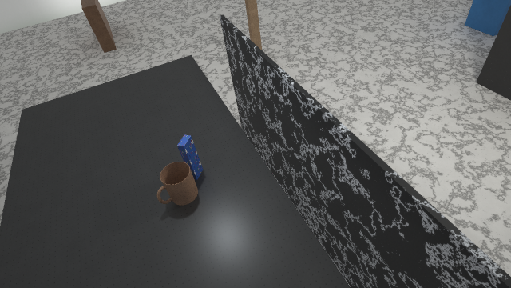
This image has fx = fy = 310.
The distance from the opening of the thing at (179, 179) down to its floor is 10 centimetres.
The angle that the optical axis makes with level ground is 44°.
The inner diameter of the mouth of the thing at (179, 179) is 9 centimetres.
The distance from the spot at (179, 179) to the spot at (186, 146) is 14 centimetres.
